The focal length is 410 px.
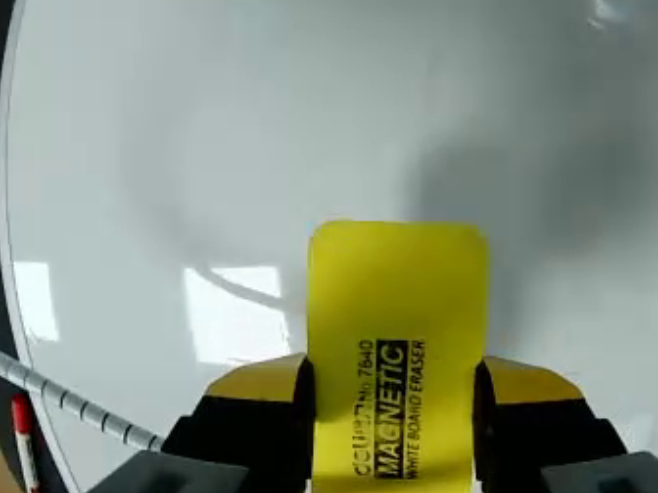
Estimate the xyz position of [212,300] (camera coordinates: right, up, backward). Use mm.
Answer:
(-62, -30, -213)

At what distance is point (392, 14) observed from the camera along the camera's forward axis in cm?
17.8

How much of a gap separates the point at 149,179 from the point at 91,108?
66mm

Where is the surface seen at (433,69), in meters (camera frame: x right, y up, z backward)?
(0.049, 0.084, -0.178)

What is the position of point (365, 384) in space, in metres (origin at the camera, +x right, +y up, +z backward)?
(0.008, -0.036, -0.104)

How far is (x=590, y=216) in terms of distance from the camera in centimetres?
17.5

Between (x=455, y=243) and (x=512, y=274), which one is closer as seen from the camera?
(x=455, y=243)

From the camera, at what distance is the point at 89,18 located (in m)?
0.208

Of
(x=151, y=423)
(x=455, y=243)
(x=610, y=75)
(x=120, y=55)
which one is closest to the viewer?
(x=455, y=243)

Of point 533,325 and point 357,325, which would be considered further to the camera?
point 533,325

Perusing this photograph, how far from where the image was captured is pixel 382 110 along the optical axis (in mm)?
185

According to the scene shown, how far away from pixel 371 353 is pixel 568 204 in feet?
0.445

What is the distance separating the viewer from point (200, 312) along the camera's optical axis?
0.215 meters

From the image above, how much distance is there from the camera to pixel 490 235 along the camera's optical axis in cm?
18.5

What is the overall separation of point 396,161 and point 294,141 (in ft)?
0.164

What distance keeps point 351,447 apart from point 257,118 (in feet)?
0.508

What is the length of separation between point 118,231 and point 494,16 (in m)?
0.236

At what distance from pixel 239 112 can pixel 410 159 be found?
0.088m

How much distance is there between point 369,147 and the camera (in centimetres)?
18.9

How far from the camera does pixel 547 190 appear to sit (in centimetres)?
17.7

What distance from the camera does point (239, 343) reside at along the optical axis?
0.214m

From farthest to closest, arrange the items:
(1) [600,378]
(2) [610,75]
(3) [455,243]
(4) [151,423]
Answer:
1. (4) [151,423]
2. (1) [600,378]
3. (2) [610,75]
4. (3) [455,243]

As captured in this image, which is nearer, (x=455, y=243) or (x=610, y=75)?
(x=455, y=243)
